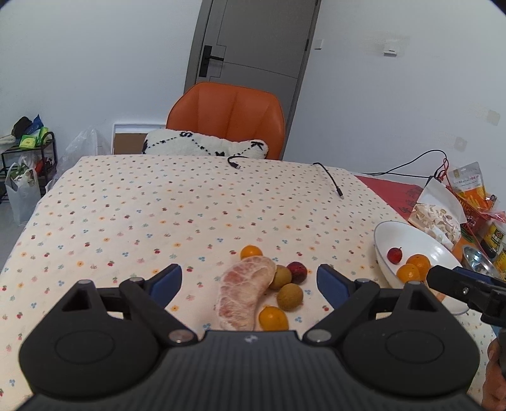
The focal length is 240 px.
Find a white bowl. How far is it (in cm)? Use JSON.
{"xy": [420, 240], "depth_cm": 33.9}
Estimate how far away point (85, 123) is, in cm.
128.9
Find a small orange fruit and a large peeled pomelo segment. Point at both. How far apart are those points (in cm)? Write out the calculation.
Small orange fruit: pixel (251, 252), depth ≈ 25.4 cm
Large peeled pomelo segment: pixel (243, 294), depth ≈ 20.4 cm
Gap in the image plane ≈ 3.1 cm
Depth gap = 25.4 - 20.4 = 5.0 cm
Distance = √(gap in the image plane² + depth gap²) = √(3.1² + 5.0²) = 5.9 cm
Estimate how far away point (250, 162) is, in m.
0.55
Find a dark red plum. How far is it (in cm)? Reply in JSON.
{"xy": [297, 271], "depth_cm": 24.5}
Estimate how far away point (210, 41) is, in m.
1.28
